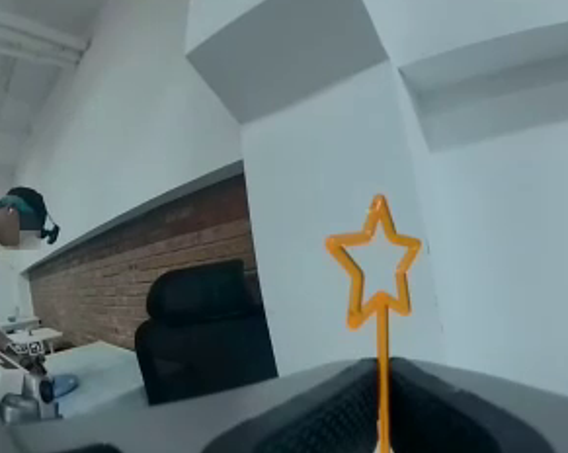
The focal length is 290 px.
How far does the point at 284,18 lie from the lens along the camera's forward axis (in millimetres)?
489

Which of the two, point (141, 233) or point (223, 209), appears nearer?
point (223, 209)

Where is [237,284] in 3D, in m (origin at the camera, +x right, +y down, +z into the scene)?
(-0.132, 0.158, 0.841)

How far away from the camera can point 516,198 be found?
461mm

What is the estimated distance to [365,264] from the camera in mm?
510

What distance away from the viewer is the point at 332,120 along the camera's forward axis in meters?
0.550

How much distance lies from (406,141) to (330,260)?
26.3 cm

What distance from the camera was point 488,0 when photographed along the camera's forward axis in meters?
0.364

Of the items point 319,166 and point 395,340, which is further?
point 319,166

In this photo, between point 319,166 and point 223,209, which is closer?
point 319,166

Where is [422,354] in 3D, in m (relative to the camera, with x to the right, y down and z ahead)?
(0.226, 0.226, 0.444)

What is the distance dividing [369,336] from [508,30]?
616 mm

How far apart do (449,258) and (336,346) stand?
294mm

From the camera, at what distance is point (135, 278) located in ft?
4.908

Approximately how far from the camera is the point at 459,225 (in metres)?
0.541

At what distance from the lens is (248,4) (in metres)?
0.498

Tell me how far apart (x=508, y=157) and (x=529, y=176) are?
6.1 cm

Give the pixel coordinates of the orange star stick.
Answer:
(379, 256)
